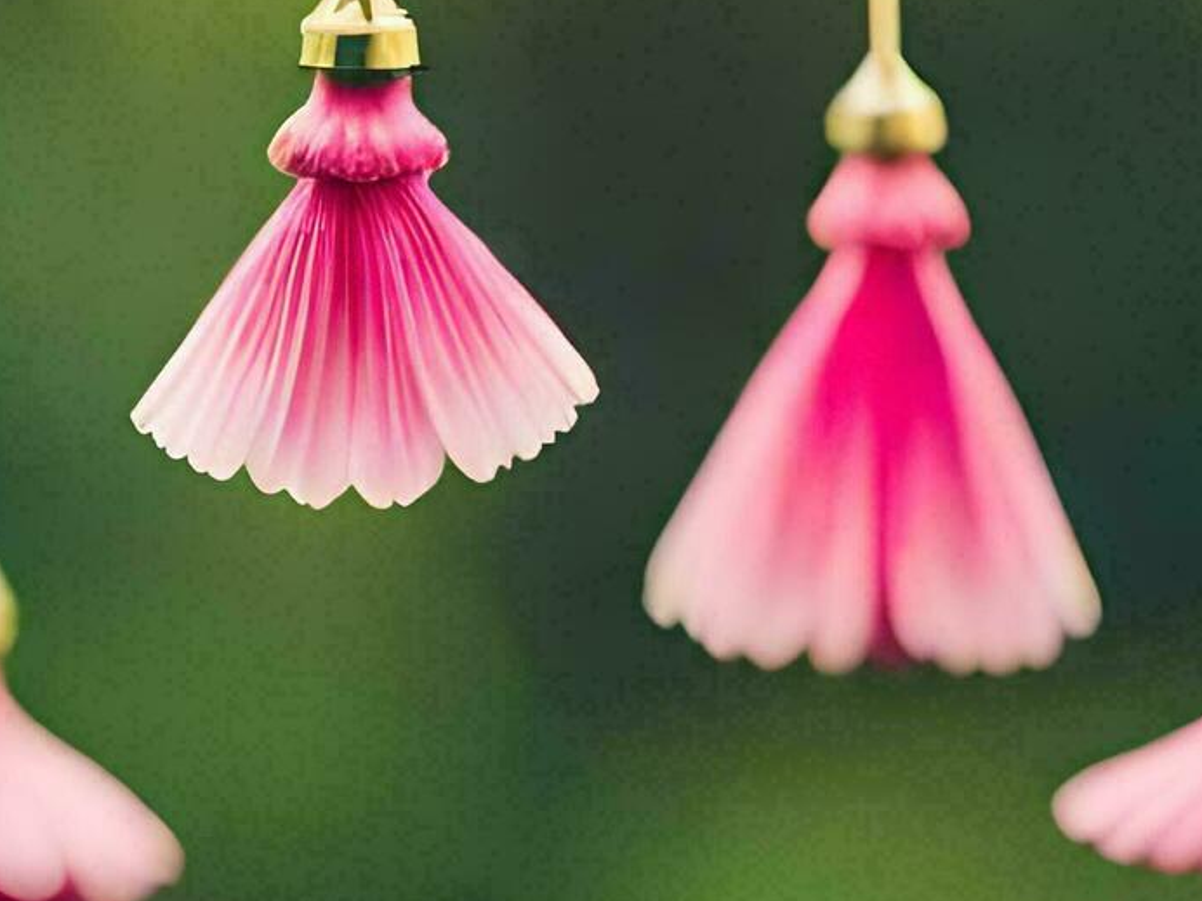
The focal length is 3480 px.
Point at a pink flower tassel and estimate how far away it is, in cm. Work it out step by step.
Position in the image: (874, 471)
Endpoints: (865, 658), (890, 158)
Size in pixels = sqrt((890 - 865)**2 + (658 - 158)**2) = 501 px
Real size ~ 3.8 cm
Depth = focal length * real size / size in pixels = 3480 * 3.8 / 501 = 26.4 cm
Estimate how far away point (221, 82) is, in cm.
33.8
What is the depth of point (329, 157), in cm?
26.5
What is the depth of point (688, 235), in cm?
33.6
